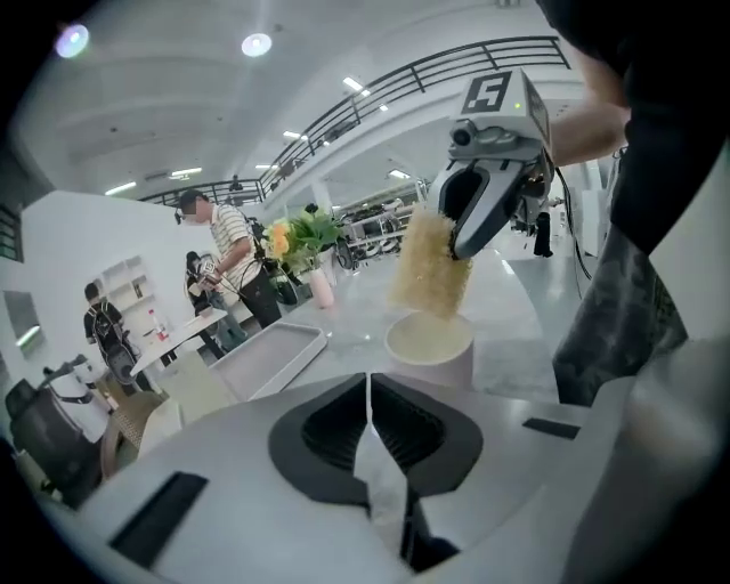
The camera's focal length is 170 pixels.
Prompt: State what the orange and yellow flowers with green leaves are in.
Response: The flowers are in a pale pink vase.

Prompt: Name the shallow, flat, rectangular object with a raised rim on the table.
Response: A tray

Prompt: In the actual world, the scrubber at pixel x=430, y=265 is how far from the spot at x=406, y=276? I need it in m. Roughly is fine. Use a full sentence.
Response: The estimated distance from the spot at x=406, y=276 to the scrubber at pixel x=430, y=265 is 0.02 m.

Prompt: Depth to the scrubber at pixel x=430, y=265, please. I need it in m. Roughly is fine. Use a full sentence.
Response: The z-distance from the camera to the scrubber at pixel x=430, y=265 is 0.13 m.

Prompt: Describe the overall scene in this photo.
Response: A fisheye view shows a bright indoor space with white walls and a railed upper level, where several people stand in the background. In the foreground, a gripper device holds a rough, yellowish, sponge-like object above a whitish round container. A shallow tray and a vase of flowers are also on the pale table.

